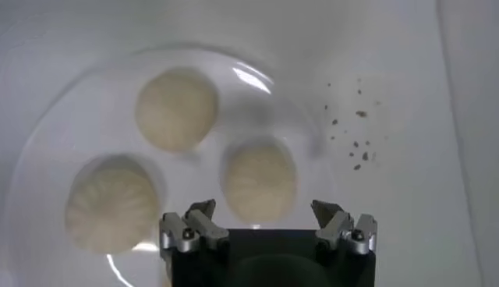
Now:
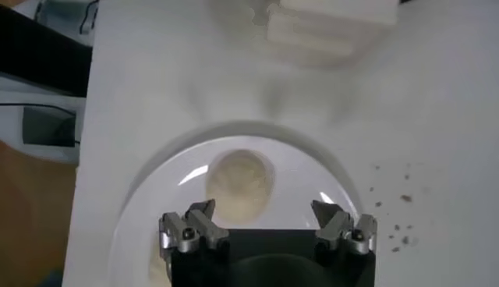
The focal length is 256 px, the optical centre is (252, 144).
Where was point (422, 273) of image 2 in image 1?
[385, 189]
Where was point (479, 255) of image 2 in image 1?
[436, 165]
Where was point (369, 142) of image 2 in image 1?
[319, 56]
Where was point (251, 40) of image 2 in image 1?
out of view
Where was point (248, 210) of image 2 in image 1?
[190, 139]
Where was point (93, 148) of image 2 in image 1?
out of view
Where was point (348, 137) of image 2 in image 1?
[297, 52]
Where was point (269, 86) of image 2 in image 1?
out of view
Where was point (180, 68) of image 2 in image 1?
out of view
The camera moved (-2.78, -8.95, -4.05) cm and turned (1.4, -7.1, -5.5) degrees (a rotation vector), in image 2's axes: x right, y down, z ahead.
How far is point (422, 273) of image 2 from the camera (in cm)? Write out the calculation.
Match in image 1: (385, 189)
Lens distortion: small
With the camera's turn undone = (385, 189) rotated by (-1.4, 7.1, 5.5) degrees = (423, 214)
Shift in y = 214 - 273 = -59 px
Pixels from centre = 214 - 144 = 70 px
Depth = (focal length * move down - pixels from centre * move ahead) / shift = (256 * (-8.95) - 70 * (-4.05)) / (-59) = (-2291.2 - (-283.5)) / (-59) = -2007.7 / (-59) = 34.0 cm
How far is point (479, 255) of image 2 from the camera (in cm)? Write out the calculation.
Match in image 1: (436, 165)
Lens distortion: small
With the camera's turn undone = (436, 165) rotated by (-1.4, 7.1, 5.5) degrees = (486, 195)
Shift in y = 195 - 255 = -60 px
Pixels from centre = 195 - 144 = 51 px
Depth = (focal length * move down - pixels from centre * move ahead) / shift = (256 * (-8.95) - 51 * (-4.05)) / (-60) = (-2291.2 - (-206.55)) / (-60) = -2084.65 / (-60) = 34.7 cm
